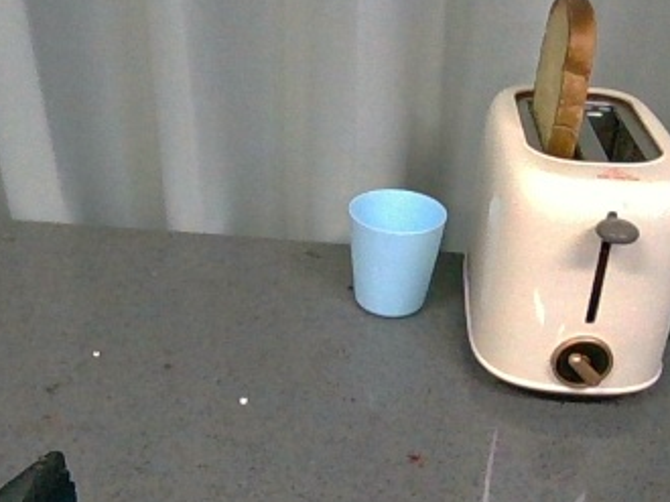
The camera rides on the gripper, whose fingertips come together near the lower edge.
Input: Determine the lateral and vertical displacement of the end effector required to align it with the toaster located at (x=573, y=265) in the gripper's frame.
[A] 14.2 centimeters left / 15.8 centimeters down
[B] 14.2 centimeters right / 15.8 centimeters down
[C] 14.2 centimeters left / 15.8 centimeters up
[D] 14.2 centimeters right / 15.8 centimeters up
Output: B
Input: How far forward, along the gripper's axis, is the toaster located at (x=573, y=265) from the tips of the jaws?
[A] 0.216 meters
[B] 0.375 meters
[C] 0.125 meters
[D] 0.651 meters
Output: B
